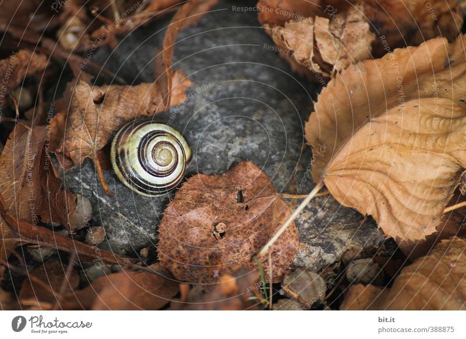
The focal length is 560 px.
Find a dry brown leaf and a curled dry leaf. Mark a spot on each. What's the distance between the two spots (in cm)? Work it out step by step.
Dry brown leaf: at (106, 115), depth ≈ 15.0 cm
Curled dry leaf: at (225, 226), depth ≈ 14.6 cm
Offset across the image ≈ 4.3 cm
Depth offset = 15.0 - 14.6 = 0.4 cm
Straight-line distance = √(offset across the image² + depth offset²) = √(4.3² + 0.4²) = 4.3 cm
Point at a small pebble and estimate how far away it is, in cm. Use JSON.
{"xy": [363, 271], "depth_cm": 14.6}
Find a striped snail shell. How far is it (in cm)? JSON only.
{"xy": [149, 156], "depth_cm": 15.3}
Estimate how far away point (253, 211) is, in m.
0.147
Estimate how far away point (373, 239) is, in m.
0.149
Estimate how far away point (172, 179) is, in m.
0.152
